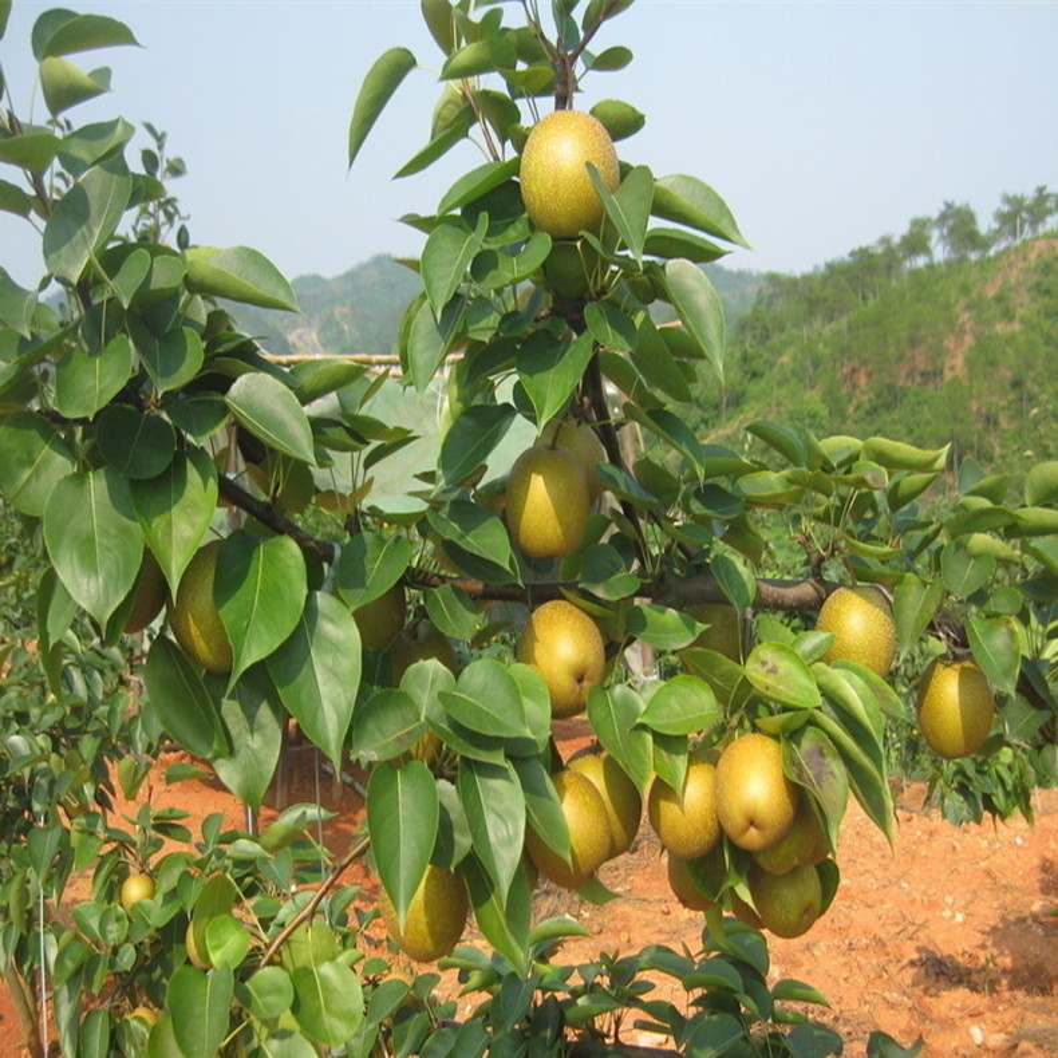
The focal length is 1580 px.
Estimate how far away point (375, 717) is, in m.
1.093
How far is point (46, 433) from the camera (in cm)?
109.0
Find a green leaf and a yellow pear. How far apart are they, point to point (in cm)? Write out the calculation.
Green leaf: at (320, 672), depth ≈ 107.7 cm
Yellow pear: at (567, 173), depth ≈ 111.5 cm
Difference across the image ≈ 38.8 cm
Depth difference = 111.5 − 107.7 = 3.8 cm
Total distance = √(difference across the image² + depth difference²) = √(38.8² + 3.8²) = 39.0 cm
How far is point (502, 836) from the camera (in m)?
1.061
